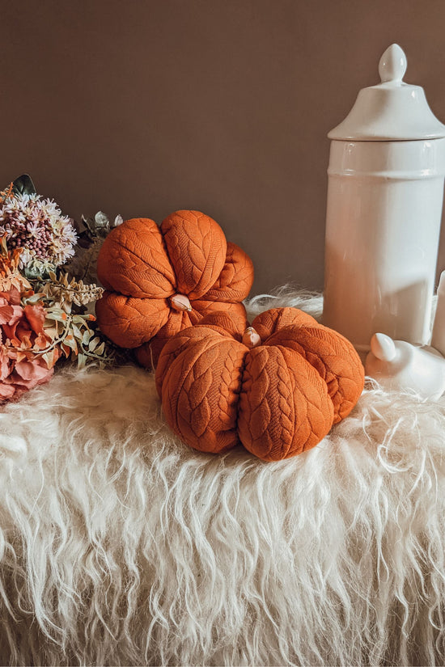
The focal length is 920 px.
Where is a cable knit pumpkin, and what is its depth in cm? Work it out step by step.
Pixel: (258, 382)
Edge pixels: (158, 389), (363, 377)
Apparent span = sqrt((363 - 158)^2 + (389 - 377)^2) = 205 px
Actual span ≈ 17.0 cm
Depth = focal length * actual span / apparent span = 920 * 17.0 / 205 = 76.3 cm
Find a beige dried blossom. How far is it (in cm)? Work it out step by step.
Pixel: (70, 290)
Edge pixels: (44, 286), (101, 296)
Apparent span = sqrt((101 - 44)^2 + (296 - 286)^2) = 58 px
Actual span ≈ 5.6 cm
Depth = focal length * actual span / apparent span = 920 * 5.6 / 58 = 88.8 cm
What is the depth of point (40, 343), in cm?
85.6
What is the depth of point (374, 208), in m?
0.897
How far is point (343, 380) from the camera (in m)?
0.774
